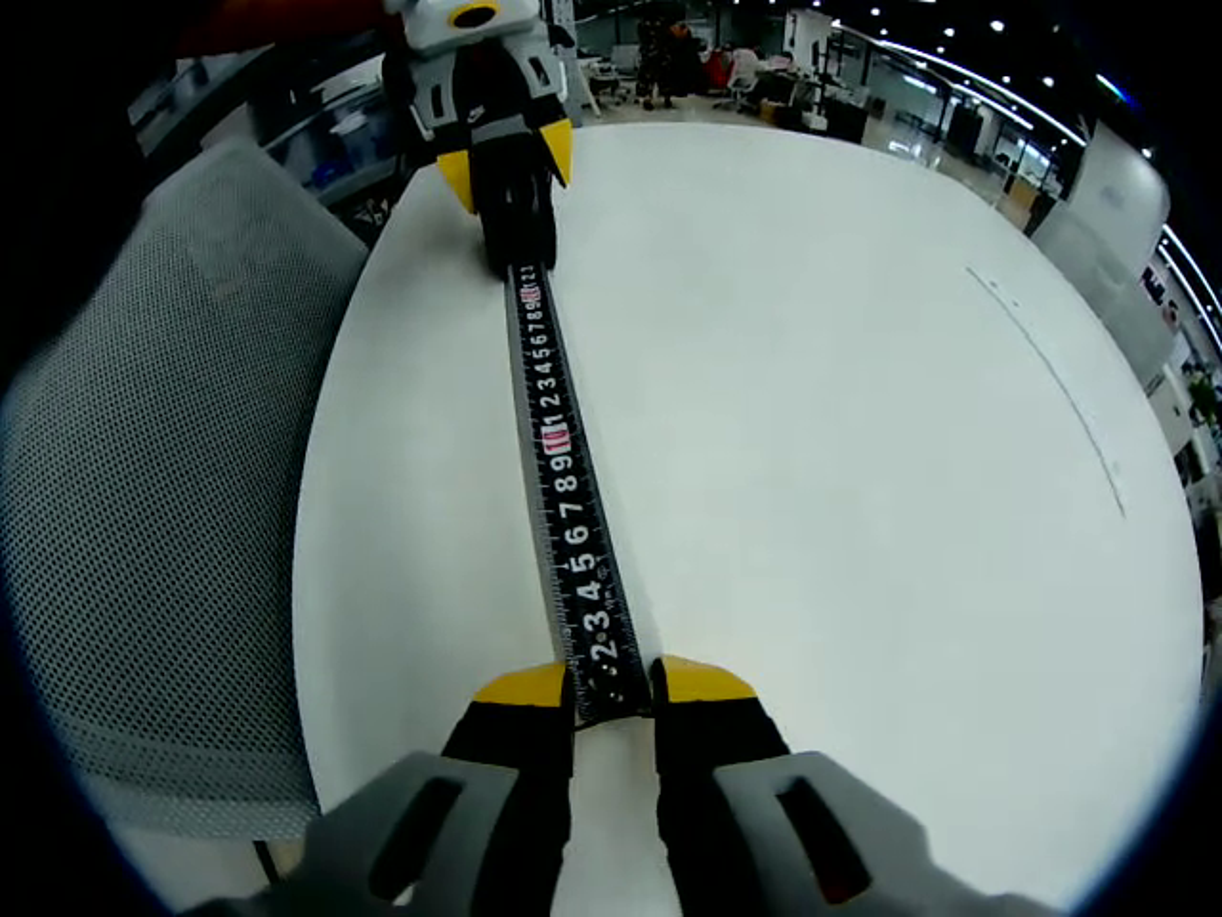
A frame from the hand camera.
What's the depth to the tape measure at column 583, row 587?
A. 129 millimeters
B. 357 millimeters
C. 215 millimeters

A. 129 millimeters

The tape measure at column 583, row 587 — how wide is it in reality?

27 millimeters

